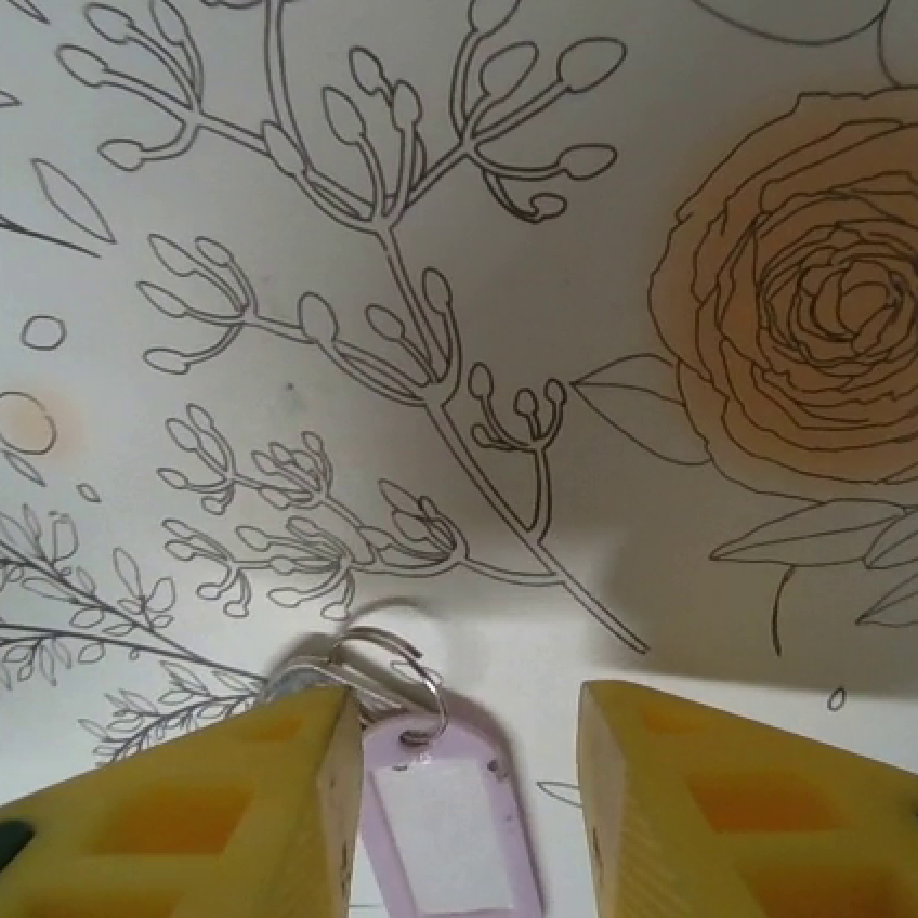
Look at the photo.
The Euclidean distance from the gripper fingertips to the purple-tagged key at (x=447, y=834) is 4 cm.
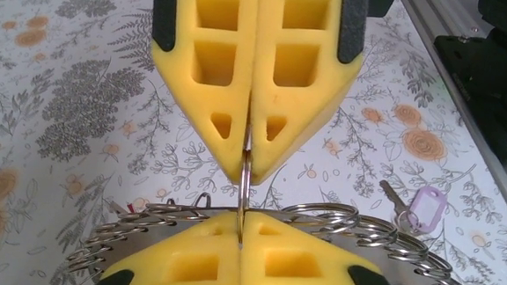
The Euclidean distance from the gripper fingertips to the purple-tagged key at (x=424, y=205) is 25 cm.
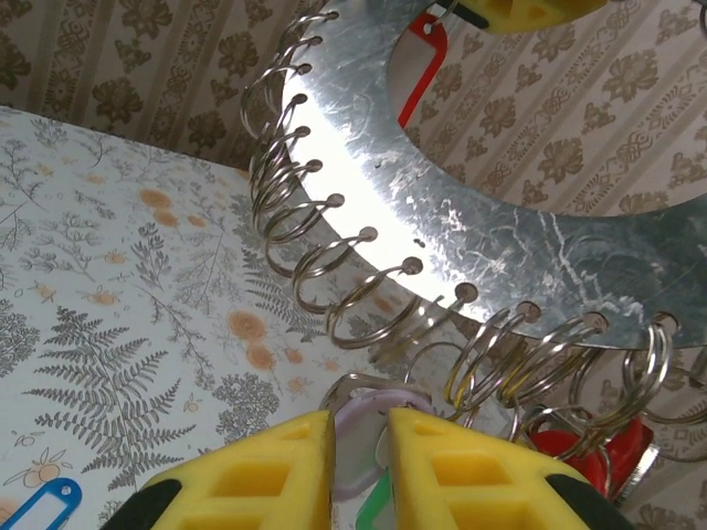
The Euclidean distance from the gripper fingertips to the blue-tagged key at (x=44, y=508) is 25 cm.
